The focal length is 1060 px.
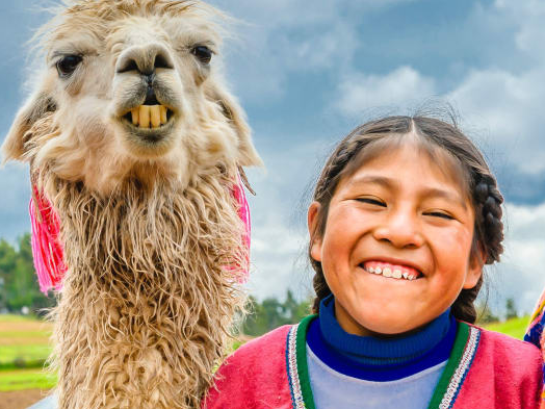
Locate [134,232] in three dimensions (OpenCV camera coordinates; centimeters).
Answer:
(-37, 8, 281)

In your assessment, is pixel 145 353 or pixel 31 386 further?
pixel 31 386

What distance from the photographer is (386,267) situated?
2.55 m

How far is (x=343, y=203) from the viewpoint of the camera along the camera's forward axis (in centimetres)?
263

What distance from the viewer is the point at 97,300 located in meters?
2.80

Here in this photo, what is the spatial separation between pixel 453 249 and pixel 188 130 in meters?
0.80

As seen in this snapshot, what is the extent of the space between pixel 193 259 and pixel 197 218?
0.40 ft

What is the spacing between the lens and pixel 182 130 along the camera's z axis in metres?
2.84

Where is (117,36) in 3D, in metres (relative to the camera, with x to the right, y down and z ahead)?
(-0.44, -0.47, 2.97)

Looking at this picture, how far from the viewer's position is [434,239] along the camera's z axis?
2551mm

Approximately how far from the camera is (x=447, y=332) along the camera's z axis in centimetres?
264

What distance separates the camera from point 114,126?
2766 mm

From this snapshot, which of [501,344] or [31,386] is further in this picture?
[31,386]

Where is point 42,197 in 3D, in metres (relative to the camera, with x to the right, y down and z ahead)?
(-0.68, -0.02, 3.09)

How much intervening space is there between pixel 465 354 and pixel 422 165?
47cm

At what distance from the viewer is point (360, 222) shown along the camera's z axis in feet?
8.45

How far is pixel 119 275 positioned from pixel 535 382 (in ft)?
3.59

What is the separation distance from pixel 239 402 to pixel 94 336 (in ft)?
1.44

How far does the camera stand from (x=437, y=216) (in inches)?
102

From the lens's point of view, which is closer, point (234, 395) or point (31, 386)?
point (234, 395)

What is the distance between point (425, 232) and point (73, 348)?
0.98 m
